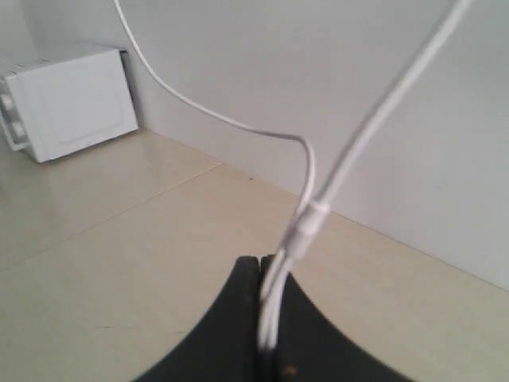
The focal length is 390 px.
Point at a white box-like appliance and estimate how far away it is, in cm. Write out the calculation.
Pixel: (66, 103)
Endpoints: (52, 57), (75, 150)
Span in the image = √((75 - 52)² + (150 - 57)²) = 96 px
Real span ≈ 26.0 cm
Depth = focal length × real span / span in the image = 390 × 26.0 / 96 = 105.6 cm
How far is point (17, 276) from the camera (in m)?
0.693
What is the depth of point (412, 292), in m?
0.566
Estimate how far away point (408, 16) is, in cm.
49.5
